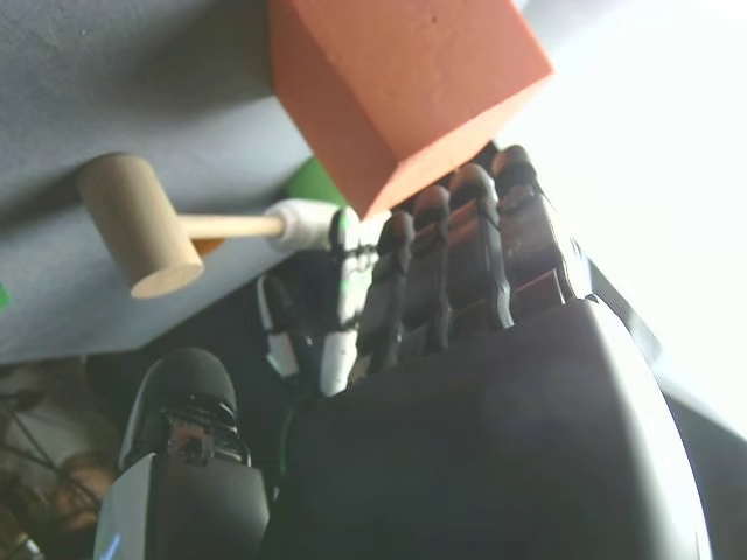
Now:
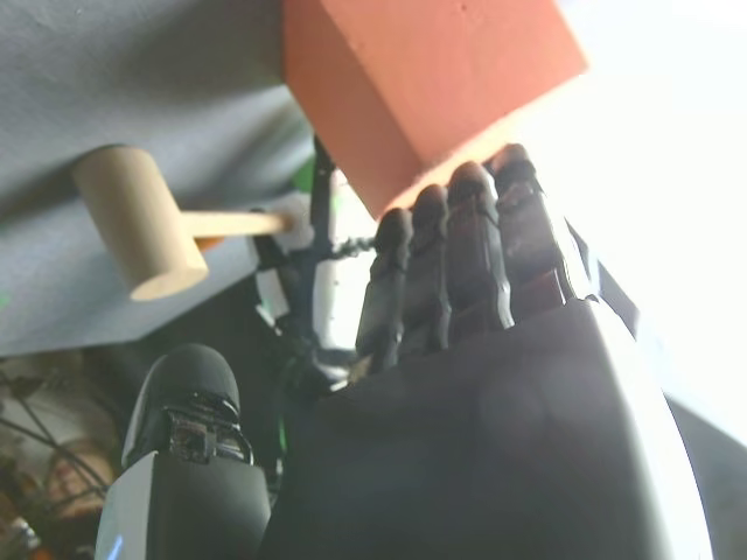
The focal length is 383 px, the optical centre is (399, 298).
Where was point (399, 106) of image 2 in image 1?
[375, 111]
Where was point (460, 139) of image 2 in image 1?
[433, 139]
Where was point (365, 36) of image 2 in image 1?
[343, 48]
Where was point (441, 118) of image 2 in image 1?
[415, 121]
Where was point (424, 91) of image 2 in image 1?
[398, 97]
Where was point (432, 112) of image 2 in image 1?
[406, 116]
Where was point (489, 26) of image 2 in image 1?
[458, 36]
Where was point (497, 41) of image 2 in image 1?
[466, 50]
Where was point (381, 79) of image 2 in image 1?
[358, 87]
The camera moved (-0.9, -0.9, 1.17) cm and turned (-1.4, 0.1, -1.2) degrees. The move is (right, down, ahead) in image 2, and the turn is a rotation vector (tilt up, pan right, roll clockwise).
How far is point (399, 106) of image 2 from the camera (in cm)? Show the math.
Same point in image 1: (375, 111)
Lens distortion: small
With the camera's turn undone = (375, 111) rotated by (1.4, -0.1, 1.2) degrees = (378, 99)
Shift in x = 378 - 399 = -21 px
Pixels from centre = 378 - 399 = -21 px
Depth = (focal length · move right - pixels from centre · move ahead) / shift = (383 · (-0.9) - (-21) · 1.17) / (-21) = (-344.7 - (-24.57)) / (-21) = -320.13 / (-21) = 15.2 cm
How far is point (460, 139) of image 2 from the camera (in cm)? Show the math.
Same point in image 1: (433, 139)
Lens distortion: small
With the camera's turn undone = (433, 139) rotated by (1.4, -0.1, 1.2) degrees = (436, 129)
Shift in x = 436 - 460 = -24 px
Pixels from centre = 436 - 399 = 37 px
Depth = (focal length · move right - pixels from centre · move ahead) / shift = (383 · (-0.9) - 37 · 1.17) / (-24) = (-344.7 - 43.29) / (-24) = -387.99 / (-24) = 16.2 cm
